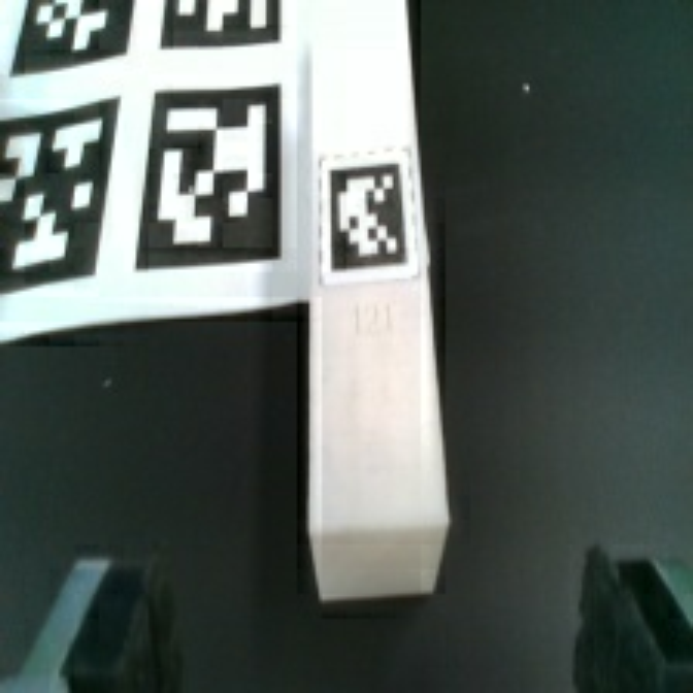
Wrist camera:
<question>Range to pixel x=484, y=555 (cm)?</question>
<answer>13.2 cm</answer>
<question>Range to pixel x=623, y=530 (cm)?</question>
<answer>13.3 cm</answer>
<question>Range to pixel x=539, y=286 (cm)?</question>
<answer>15.9 cm</answer>
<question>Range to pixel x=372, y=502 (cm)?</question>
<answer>10.7 cm</answer>
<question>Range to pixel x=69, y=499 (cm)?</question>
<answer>14.1 cm</answer>
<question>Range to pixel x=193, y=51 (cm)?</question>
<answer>19.8 cm</answer>
